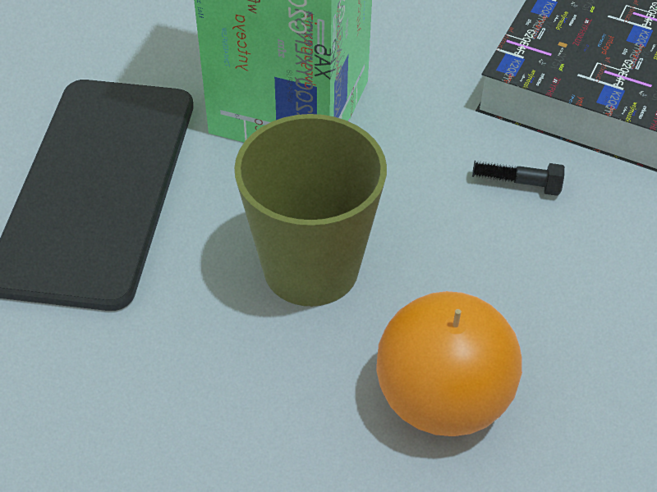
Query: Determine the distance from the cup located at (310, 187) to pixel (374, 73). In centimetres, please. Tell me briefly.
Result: ~13.6 centimetres
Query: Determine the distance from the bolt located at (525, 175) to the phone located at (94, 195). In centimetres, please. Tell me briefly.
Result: ~23.5 centimetres
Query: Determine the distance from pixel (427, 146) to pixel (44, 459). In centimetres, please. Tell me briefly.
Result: ~27.3 centimetres
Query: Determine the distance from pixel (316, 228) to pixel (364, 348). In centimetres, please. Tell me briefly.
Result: ~7.8 centimetres
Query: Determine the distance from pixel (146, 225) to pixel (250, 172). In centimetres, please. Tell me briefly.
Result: ~8.0 centimetres
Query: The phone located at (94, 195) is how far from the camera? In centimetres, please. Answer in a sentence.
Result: Its depth is about 56.4 centimetres.
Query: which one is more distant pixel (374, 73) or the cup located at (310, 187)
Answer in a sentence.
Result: Pixel (374, 73), it's more distant.
